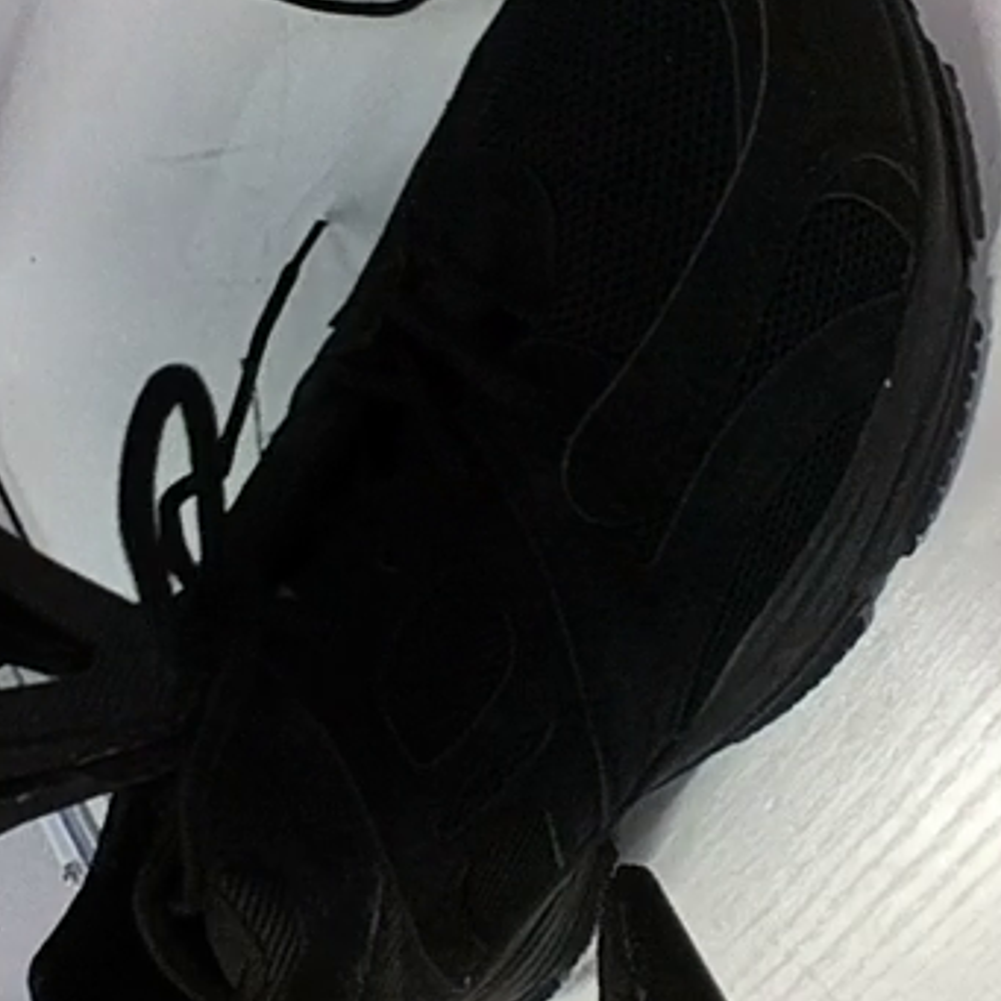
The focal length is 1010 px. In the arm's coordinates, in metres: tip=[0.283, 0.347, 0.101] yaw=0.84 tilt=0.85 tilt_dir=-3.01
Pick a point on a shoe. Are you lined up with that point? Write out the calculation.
Shoe: pixel (597, 479)
Spot straight below the gripper: (890, 685)
Error right in the picture ≈ -0.022 m
Error up in the picture ≈ 0.042 m
Picture right, in the arm's axes = (cos(yaw), sin(yaw)) = (cos(0.84), sin(0.84)) = (0.667, 0.745)
Picture up, in the arm's axes = (-sin(yaw), cos(yaw)) = (-0.745, 0.667)
Move = error right × picture right + error up × picture up = -0.022 × (0.667, 0.745) + 0.042 × (-0.745, 0.667) = (-0.046, 0.012) m
Target = tip + move = (0.283, 0.347) + (-0.046, 0.012) = (0.237, 0.359) m
Distance to move = √((-0.046)² + 0.012²) = 0.048 m
Lined up (within 0.02 m)? 0.048 ≥ 0.02, so no
